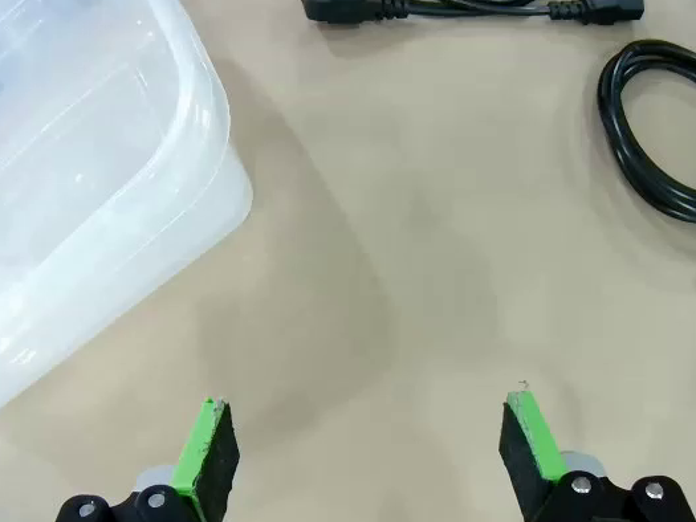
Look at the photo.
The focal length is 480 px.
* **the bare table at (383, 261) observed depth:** 0.247 meters
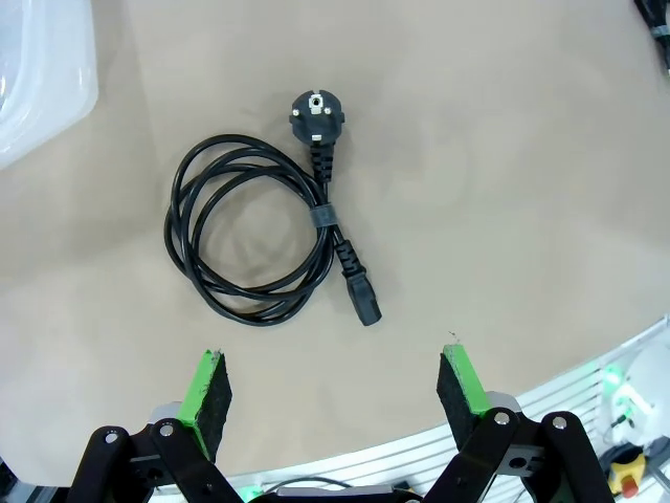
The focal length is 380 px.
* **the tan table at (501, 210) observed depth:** 0.285 meters
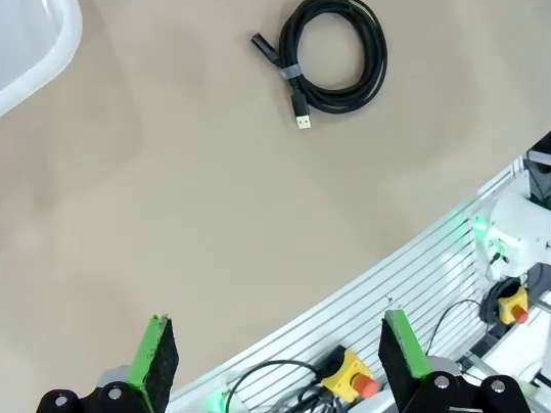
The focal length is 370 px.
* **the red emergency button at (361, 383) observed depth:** 0.598 meters
